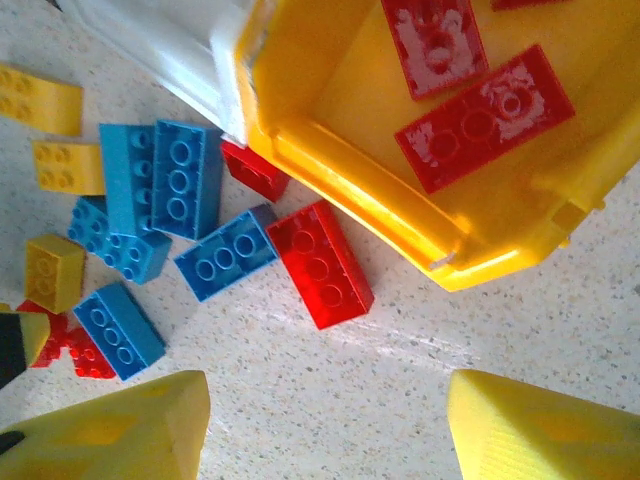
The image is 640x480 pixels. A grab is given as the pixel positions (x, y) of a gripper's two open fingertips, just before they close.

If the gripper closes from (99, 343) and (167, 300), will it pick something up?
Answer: No

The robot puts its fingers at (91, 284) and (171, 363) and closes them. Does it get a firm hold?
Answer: Yes

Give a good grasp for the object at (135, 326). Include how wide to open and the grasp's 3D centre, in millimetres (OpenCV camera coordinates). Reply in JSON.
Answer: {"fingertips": [[98, 274], [157, 376]], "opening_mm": 87, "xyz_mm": [-142, 60, 285]}

